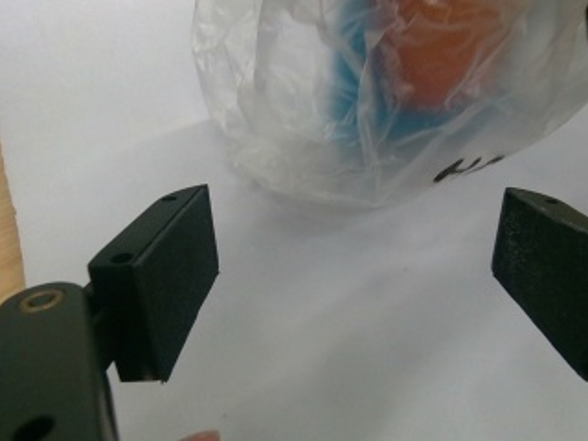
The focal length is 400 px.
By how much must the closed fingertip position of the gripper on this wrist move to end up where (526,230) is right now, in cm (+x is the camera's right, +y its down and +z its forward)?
(3.7, 0.0, -1.7)

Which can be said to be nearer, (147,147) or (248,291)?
(248,291)

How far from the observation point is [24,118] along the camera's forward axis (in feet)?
0.822

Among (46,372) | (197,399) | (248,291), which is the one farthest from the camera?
(248,291)

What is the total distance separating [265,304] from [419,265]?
0.075 m

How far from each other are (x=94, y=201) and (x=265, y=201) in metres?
0.086

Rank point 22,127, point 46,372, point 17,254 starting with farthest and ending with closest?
point 22,127 → point 17,254 → point 46,372

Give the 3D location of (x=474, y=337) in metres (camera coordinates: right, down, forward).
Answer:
(0.078, 0.050, 0.166)

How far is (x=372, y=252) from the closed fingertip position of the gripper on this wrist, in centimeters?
8.4

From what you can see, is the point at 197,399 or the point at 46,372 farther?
the point at 197,399

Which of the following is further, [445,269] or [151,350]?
[445,269]

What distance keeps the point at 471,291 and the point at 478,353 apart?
2.9cm

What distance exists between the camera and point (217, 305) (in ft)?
0.576

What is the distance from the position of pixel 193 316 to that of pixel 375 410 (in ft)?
0.292

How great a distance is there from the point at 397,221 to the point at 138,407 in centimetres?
13.9

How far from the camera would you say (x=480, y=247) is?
19.3cm

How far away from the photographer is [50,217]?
0.674 feet

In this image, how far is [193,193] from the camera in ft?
0.340

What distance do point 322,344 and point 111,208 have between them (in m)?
0.126

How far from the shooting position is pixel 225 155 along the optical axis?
0.232 metres

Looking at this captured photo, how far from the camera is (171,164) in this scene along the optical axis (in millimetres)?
228

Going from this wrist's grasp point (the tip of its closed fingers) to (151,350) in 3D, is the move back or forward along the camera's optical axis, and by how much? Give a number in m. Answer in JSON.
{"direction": "back", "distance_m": 0.030}

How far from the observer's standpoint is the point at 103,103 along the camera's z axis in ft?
0.853

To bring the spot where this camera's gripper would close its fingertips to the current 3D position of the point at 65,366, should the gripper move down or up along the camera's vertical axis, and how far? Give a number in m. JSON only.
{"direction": "down", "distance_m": 0.018}

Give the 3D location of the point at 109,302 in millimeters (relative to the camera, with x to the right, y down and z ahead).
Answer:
(-34, 15, 78)

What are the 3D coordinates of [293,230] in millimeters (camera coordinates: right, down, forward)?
(0, 5, 200)

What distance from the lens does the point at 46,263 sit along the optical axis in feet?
0.622
